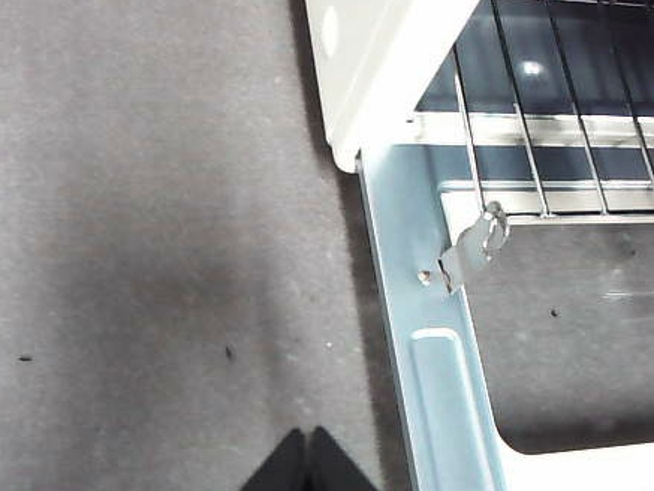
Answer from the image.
From the lens, the table seen at (45,298) is about 255 millimetres away.
Comparing how far the point at (213,485) and the point at (109,150) are from the camera, the farther is the point at (109,150).
Depth-wise, the point at (602,348) exceeds the point at (428,32) by 91 millimetres.
